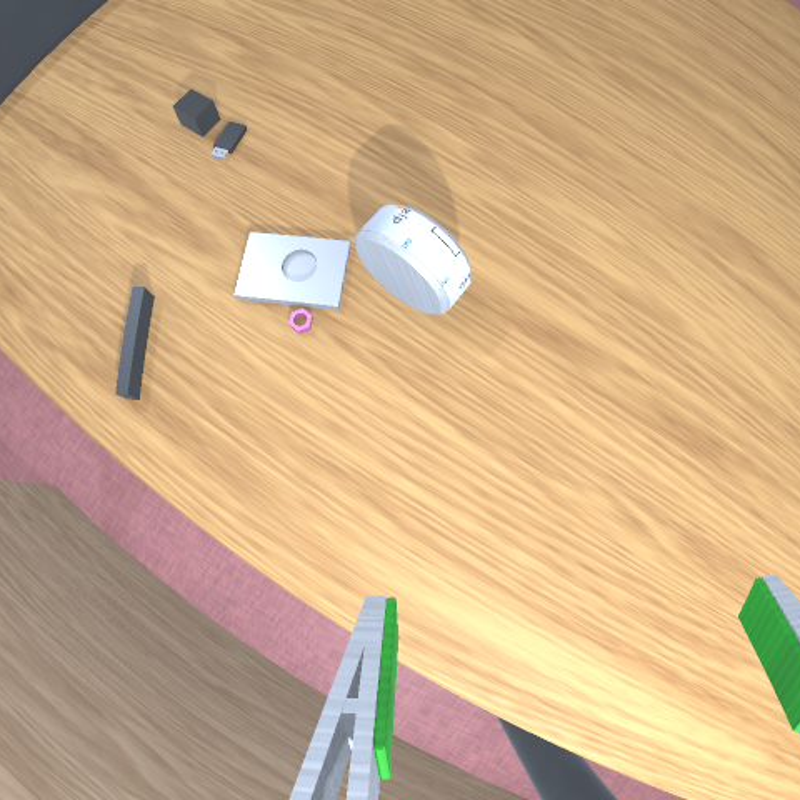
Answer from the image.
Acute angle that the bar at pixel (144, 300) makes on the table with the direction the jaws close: 89°
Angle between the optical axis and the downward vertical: 11°
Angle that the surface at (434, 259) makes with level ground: 28°
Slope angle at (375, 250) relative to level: 89°
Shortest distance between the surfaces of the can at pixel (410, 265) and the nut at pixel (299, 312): 54 millimeters
